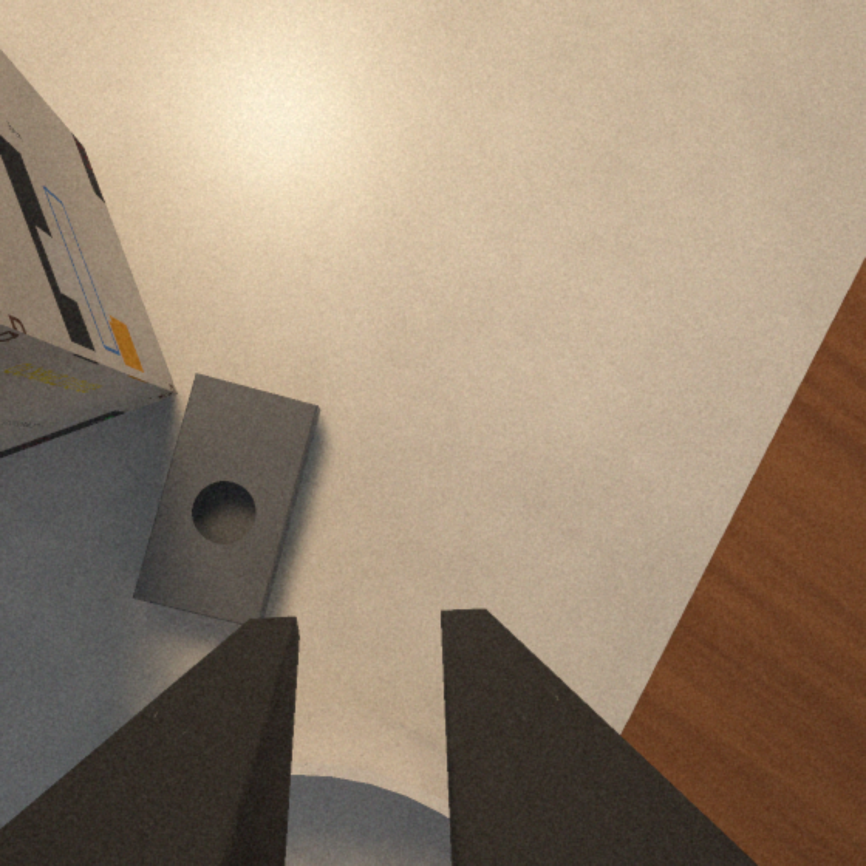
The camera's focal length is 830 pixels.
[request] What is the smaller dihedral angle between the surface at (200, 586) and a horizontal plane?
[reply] about 0 degrees
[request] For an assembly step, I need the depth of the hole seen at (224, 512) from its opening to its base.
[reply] about 13 millimeters
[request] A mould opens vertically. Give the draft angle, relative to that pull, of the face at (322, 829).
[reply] about 90 degrees
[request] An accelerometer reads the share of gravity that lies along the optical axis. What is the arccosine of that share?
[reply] about 6 degrees
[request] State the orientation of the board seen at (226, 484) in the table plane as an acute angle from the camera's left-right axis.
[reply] about 75 degrees
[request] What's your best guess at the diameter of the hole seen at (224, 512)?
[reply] about 16 millimeters
